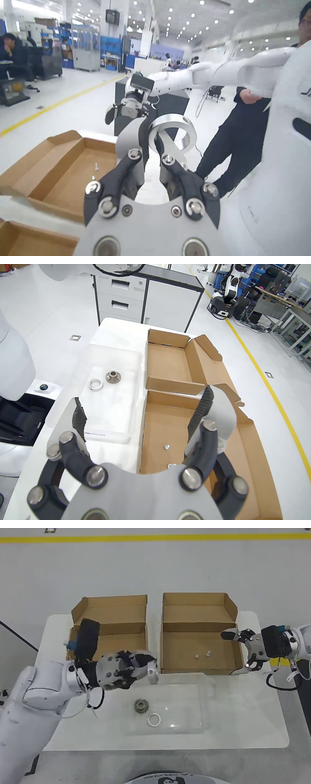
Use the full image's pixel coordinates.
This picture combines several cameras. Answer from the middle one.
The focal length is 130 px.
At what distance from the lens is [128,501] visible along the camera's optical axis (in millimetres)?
49

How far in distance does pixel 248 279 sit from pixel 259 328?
1.915 meters

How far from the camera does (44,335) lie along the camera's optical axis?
153.0 centimetres

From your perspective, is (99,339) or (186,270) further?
(186,270)

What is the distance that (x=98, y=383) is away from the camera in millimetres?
441

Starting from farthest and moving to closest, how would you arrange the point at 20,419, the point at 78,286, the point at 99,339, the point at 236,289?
the point at 236,289 → the point at 78,286 → the point at 20,419 → the point at 99,339

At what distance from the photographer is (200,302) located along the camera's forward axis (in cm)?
344.6

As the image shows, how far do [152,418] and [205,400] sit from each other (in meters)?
0.328

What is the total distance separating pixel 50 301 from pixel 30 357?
2702mm

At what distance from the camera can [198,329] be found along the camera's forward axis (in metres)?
2.459

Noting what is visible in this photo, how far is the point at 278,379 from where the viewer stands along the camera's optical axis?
6.962 feet

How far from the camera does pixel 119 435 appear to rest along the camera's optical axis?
1.186 feet

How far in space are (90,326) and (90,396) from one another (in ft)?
6.284

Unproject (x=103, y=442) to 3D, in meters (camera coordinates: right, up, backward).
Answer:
(-0.147, -0.142, -0.340)

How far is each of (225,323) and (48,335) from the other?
3.501 m

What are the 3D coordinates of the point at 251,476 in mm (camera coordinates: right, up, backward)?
(320, -284, -419)

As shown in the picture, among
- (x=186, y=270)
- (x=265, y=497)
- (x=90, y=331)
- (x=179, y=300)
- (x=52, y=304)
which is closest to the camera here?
(x=265, y=497)

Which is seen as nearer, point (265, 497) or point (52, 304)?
point (265, 497)

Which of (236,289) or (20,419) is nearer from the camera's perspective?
(20,419)

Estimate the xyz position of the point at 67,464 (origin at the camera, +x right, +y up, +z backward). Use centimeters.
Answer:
(-4.6, -3.8, -6.1)

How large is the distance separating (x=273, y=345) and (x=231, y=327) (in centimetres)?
105.8

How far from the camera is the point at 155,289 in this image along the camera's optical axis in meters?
0.831

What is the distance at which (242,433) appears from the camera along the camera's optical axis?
1.679 feet
